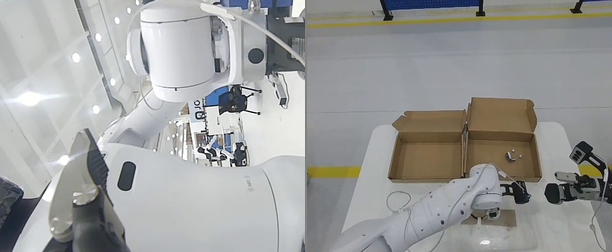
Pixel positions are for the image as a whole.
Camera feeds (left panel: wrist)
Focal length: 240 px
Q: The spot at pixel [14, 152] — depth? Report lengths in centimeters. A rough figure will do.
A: 417 centimeters
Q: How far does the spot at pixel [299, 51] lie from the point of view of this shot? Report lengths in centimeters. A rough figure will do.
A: 20 centimeters
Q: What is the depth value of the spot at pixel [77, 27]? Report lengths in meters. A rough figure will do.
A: 5.74 meters
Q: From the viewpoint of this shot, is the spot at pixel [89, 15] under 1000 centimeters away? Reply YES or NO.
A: YES
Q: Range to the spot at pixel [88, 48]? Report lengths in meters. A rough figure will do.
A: 6.01 meters
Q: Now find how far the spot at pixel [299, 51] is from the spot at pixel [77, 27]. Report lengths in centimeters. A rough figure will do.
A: 620 centimeters
